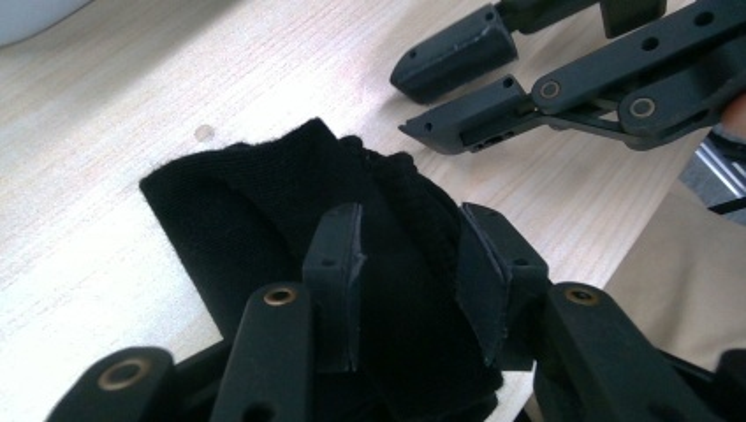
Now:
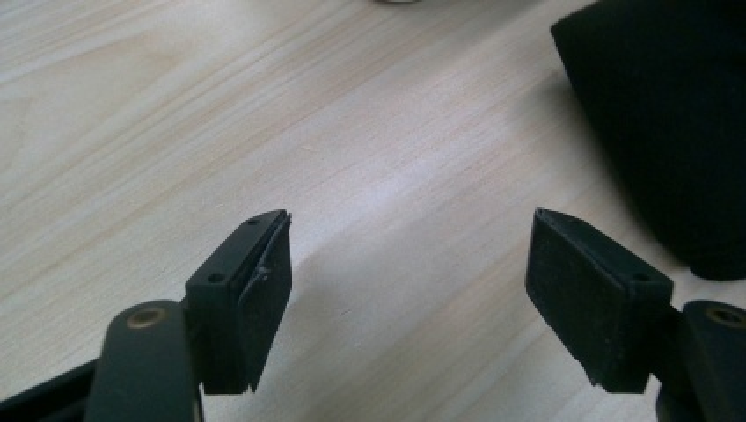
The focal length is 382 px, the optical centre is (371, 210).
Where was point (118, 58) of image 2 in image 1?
out of view
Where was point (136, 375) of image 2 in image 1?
on the gripper
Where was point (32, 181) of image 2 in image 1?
out of view
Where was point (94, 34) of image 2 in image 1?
out of view
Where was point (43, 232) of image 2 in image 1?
out of view
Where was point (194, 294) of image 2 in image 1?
on the gripper
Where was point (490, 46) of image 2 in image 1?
[127, 100]
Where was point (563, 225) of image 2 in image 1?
on the gripper
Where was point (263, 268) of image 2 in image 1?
on the gripper
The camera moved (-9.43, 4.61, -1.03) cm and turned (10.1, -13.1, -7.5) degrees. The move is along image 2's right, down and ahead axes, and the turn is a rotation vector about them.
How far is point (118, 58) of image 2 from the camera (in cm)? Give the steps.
Same point in image 1: out of view, so can't triangulate
Depth: about 14.3 cm
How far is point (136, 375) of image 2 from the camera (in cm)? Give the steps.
Same point in image 1: it moves with the camera, so can't triangulate
Depth: about 5.3 cm
